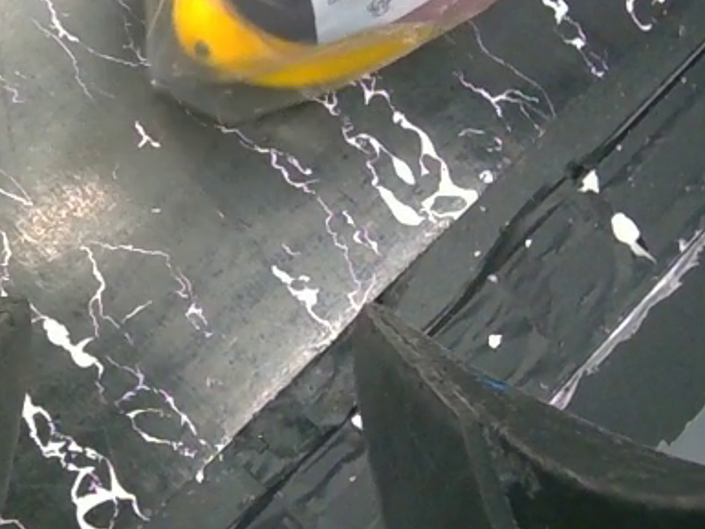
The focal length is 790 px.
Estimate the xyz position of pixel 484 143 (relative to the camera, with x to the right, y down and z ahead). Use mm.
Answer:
(64, -61, 413)

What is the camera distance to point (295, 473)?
375 millimetres

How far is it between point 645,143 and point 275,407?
23.5 centimetres

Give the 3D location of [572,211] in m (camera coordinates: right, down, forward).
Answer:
(0.107, -0.027, 0.425)

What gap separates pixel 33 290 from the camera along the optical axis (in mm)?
344

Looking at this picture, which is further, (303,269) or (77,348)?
(303,269)

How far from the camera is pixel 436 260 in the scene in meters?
0.402

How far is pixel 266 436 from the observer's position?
37.1 cm

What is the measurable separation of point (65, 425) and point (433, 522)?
0.907ft

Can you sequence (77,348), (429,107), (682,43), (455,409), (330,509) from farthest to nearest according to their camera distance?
1. (682,43)
2. (429,107)
3. (330,509)
4. (77,348)
5. (455,409)

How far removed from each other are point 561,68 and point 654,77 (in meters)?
0.052

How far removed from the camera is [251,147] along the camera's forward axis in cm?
38.0

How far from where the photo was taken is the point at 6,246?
0.343 meters

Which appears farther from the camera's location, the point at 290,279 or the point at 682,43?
the point at 682,43

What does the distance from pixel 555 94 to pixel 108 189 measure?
232mm

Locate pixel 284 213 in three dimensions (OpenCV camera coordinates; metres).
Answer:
(-0.034, -0.025, 0.381)

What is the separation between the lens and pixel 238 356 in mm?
368

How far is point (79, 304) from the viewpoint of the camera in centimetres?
35.0

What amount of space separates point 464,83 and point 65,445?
0.262 meters

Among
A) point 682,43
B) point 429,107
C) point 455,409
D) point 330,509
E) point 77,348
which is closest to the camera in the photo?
point 455,409

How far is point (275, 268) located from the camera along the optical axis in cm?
37.7

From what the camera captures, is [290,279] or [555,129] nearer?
[290,279]
